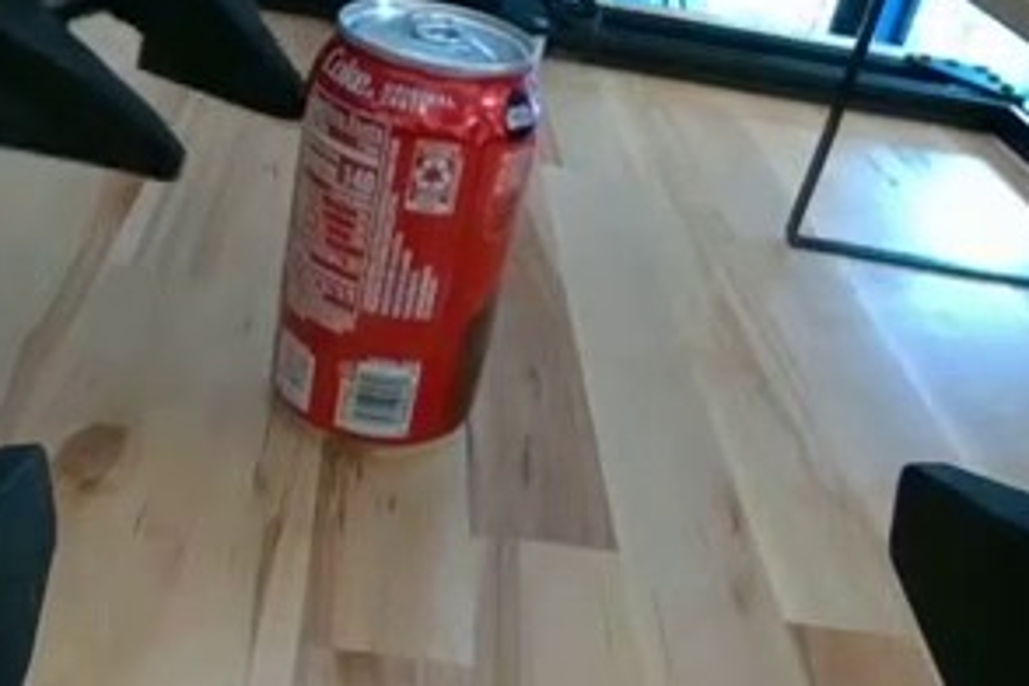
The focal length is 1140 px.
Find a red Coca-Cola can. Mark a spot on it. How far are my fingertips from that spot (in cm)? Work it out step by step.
Where the fingertips would meet: at (502, 502), depth ≈ 10.9 cm
Red Coca-Cola can: at (421, 120), depth ≈ 29.1 cm
Forward = object depth − fingertip depth = 29.1 − 10.9 = 18.2 cm
Right of the fingertips ≈ -0.3 cm
Down from the fingertips ≈ -6.7 cm
Straight-line distance = √(forward² + right² + down²) = √(18.2² + (-0.3)² + (-6.7)²) = 19.4 cm
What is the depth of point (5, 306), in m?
0.383
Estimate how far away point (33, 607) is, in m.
0.100
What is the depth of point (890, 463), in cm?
39.1
